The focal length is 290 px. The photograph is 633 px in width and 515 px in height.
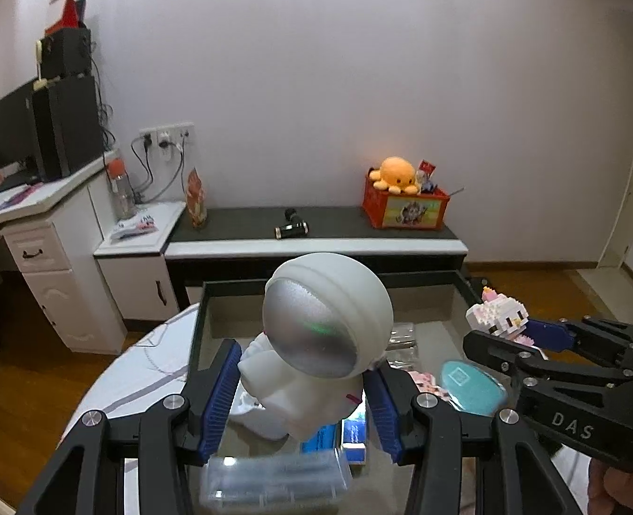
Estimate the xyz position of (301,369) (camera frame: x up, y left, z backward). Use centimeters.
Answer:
(-3.7, 0.5, -9.2)

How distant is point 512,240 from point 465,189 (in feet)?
2.02

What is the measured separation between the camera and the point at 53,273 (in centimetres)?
68.8

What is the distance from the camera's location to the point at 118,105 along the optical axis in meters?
0.88

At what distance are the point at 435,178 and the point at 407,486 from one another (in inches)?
53.76

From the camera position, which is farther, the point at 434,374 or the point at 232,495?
the point at 434,374

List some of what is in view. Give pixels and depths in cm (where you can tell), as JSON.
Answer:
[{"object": "cat", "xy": [499, 316], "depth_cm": 14.4}, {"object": "open storage box", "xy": [205, 300], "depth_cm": 25.6}, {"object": "clear plastic case", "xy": [276, 478]}, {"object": "teal oval case", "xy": [471, 384], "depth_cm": 20.7}]

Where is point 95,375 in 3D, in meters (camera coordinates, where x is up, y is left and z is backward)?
(-0.482, 0.908, -0.867)

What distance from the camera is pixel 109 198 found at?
951mm

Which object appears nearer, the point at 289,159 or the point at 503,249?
the point at 289,159

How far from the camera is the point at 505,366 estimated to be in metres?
0.12

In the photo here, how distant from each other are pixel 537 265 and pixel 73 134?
283.1 centimetres

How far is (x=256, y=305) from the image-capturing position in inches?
11.15

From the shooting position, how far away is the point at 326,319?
83 millimetres

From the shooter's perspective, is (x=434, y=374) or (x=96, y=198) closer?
(x=434, y=374)

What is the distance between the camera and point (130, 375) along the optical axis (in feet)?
0.73

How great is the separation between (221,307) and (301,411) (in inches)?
7.76

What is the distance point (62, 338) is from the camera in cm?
86.0
